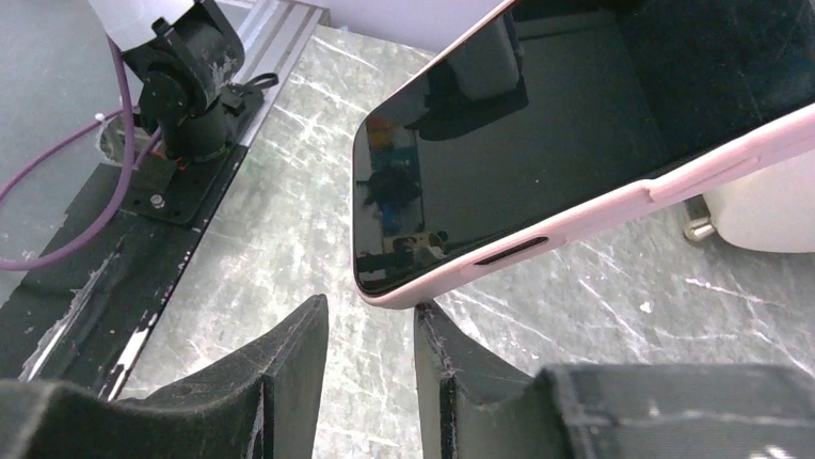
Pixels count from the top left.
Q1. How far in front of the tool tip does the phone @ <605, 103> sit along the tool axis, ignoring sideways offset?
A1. 0.3 inches

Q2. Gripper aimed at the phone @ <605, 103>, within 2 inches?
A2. nope

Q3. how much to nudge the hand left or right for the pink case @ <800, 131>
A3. 2.9 inches to the right

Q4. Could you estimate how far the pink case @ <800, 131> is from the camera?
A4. 3.0 inches

